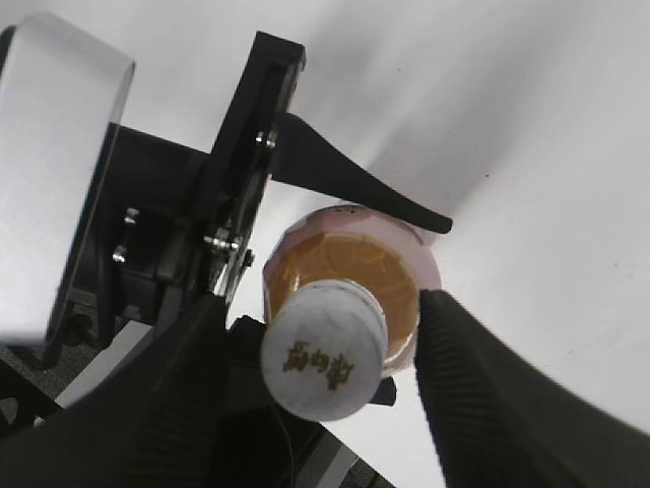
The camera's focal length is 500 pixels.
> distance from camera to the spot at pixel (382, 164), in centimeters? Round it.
33
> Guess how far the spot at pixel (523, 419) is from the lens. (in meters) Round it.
0.07
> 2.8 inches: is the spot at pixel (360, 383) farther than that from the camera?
yes
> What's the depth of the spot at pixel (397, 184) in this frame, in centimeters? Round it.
33
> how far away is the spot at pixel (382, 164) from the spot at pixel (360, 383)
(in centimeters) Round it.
23
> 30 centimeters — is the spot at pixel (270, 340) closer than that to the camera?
yes
